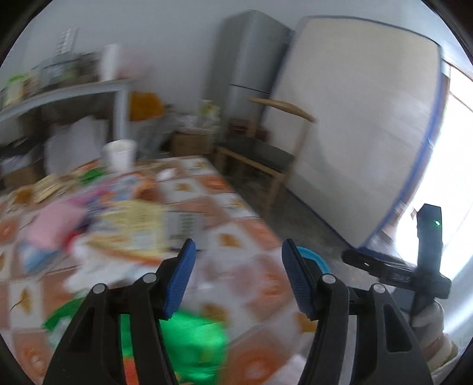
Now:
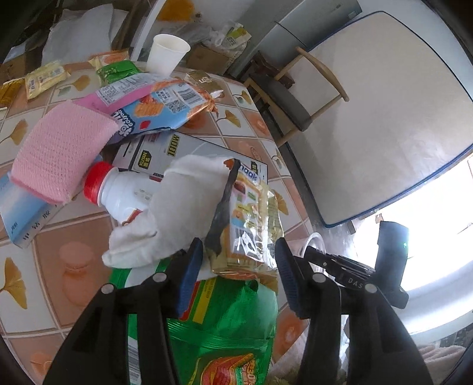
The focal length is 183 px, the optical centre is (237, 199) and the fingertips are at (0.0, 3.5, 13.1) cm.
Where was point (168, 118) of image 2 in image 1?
[118, 201]
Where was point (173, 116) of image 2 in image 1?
[121, 198]
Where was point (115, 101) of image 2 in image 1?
[87, 196]
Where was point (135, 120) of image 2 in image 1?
[99, 206]
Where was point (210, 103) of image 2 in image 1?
[147, 183]
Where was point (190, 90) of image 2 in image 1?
[131, 178]
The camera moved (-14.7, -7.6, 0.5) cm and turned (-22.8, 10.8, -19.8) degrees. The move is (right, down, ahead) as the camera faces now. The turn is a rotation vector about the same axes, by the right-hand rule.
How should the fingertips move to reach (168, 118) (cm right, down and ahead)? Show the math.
Match in image 1: (118, 201)
Lens distortion: too large to triangulate
Estimated depth ≈ 19.7 cm
Right of the camera ≈ -8.4 cm
Down from the camera ≈ -9.9 cm
From the fingertips = (right, down, depth) − fingertips = (-8.4, -9.9, 19.7) − (0.0, 3.5, 13.1) = (-8.4, -13.4, 6.6) cm
Between the fingers? no
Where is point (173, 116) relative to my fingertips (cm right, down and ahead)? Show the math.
Match in image 1: (121, 198)
Lens distortion: too large to triangulate
Estimated depth ≈ 20.1 cm
Right of the camera ≈ -7.9 cm
Down from the camera ≈ -10.4 cm
From the fingertips = (right, down, depth) − fingertips = (-7.9, -10.4, 20.1) − (0.0, 3.5, 13.1) = (-7.9, -13.9, 7.0) cm
Between the fingers? no
